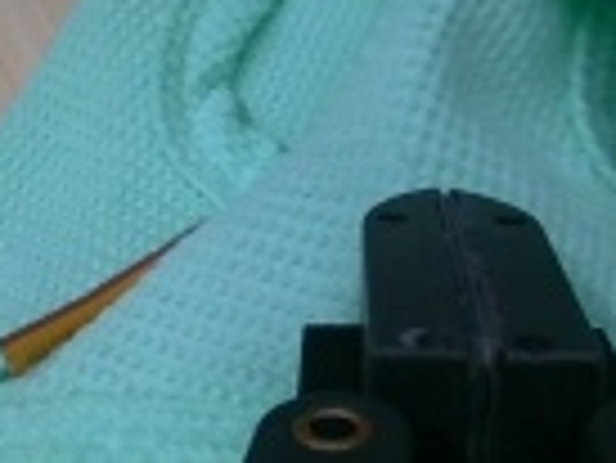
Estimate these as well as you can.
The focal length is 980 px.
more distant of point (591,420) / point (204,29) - point (204,29)
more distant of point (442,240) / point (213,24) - point (213,24)
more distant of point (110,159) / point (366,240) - point (110,159)
